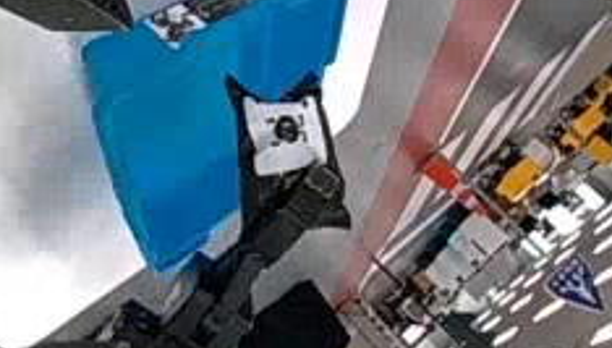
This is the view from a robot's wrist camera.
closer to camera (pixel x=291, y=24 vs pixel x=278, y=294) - Pixel x=291, y=24.
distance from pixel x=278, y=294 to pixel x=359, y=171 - 154 centimetres.
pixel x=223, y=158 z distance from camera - 71 centimetres.
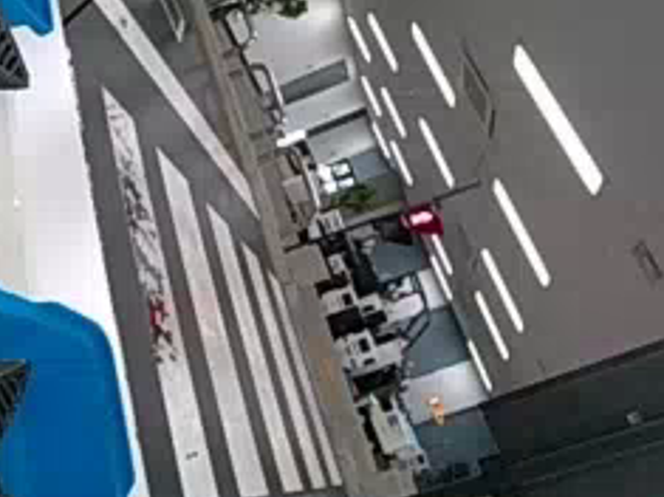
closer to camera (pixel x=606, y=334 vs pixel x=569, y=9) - Pixel x=569, y=9.
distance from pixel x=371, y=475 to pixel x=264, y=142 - 412 centimetres.
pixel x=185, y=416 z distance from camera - 280 centimetres.
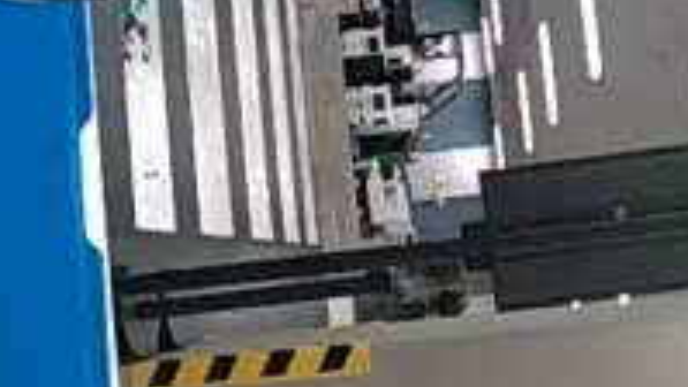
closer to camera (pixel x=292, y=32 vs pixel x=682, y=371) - Pixel x=682, y=371.
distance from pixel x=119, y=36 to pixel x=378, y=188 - 677 centimetres.
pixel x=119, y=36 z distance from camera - 274 centimetres.
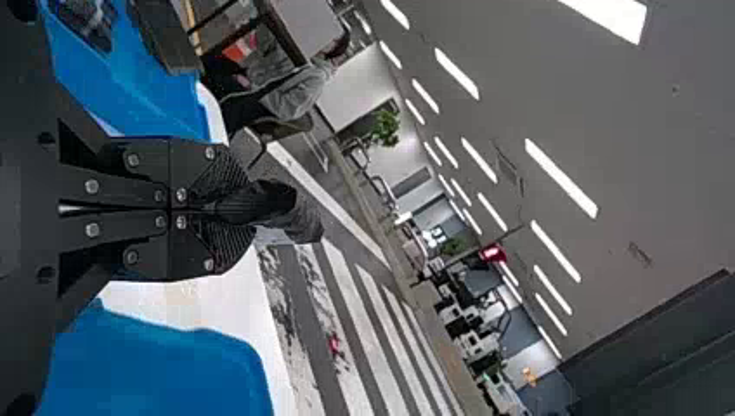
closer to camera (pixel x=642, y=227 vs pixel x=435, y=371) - Pixel x=642, y=227.
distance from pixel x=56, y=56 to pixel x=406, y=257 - 760 centimetres.
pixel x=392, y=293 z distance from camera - 588 centimetres.
